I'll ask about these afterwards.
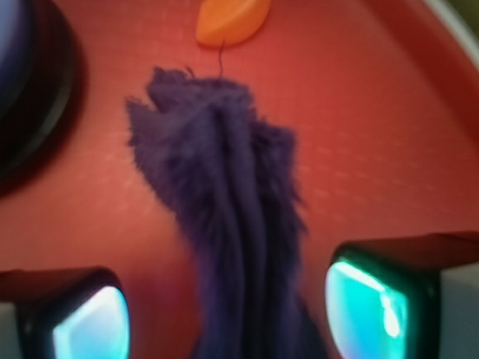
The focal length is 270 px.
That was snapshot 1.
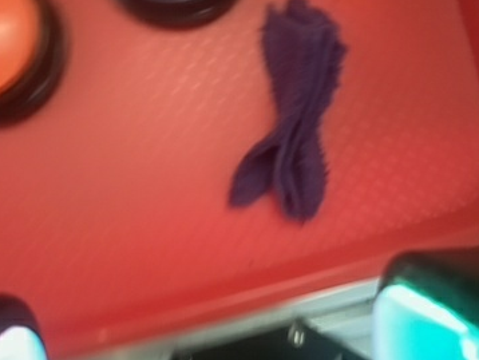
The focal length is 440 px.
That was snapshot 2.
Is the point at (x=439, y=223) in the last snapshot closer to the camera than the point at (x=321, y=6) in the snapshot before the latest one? No.
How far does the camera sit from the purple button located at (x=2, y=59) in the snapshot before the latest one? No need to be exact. 69 mm.
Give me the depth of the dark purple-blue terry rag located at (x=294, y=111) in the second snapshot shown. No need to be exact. 246 mm.
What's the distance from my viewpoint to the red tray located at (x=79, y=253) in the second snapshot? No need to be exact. 243 mm.
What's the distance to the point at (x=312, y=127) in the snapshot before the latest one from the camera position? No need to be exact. 112 mm.
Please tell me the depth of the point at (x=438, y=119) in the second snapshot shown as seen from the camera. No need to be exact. 265 mm.
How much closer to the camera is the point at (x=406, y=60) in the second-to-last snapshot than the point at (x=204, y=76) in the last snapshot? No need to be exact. 127 mm.
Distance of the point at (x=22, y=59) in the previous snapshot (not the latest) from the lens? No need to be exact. 75 mm.
